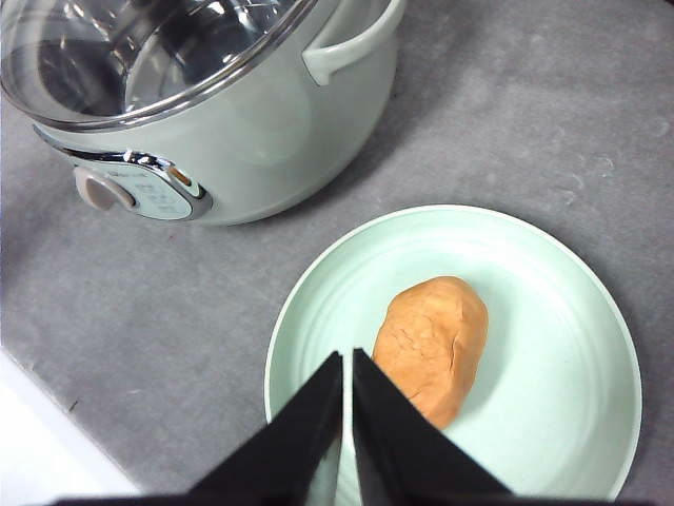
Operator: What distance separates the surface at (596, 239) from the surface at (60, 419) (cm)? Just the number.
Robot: 39
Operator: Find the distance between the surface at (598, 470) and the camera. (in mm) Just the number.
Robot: 232
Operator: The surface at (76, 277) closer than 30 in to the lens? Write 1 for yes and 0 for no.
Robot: 1
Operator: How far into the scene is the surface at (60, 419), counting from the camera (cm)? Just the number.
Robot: 35
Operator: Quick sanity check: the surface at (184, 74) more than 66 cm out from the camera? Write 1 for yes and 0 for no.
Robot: 0
